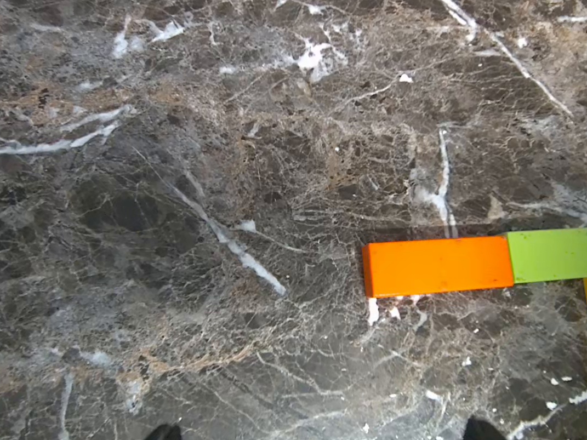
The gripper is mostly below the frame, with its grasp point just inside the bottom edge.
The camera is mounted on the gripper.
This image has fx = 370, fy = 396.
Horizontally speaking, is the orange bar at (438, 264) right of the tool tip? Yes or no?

Yes

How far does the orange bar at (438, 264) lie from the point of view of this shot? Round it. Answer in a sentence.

The camera is 8 in from the orange bar at (438, 264).

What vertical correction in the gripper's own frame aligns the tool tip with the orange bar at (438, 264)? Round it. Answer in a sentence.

The up/down offset of the orange bar at (438, 264) from the tool axis, in gripper coordinates, is 1 in down.

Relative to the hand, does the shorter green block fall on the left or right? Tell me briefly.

Right.

